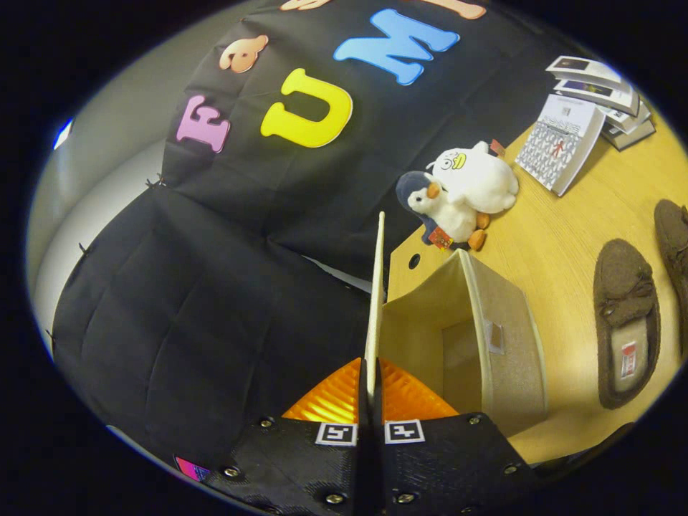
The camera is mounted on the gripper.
Between the spot at pixel x=377, y=94 and the wooden table at x=556, y=244, how far is it?
69.5 centimetres.
The wooden table at x=556, y=244 and the black cloth wall at x=226, y=287: which one is nearer to the camera?
The wooden table.
Which one is more distant from the lens: the storage box at x=512, y=345 or the spot at pixel x=481, y=245?
The spot at pixel x=481, y=245.
What's the camera's distance to the spot at pixel x=266, y=190?
92.2 centimetres.
Check the photo: how much farther is the spot at pixel x=231, y=393 than the spot at pixel x=504, y=190?
23.1 centimetres.
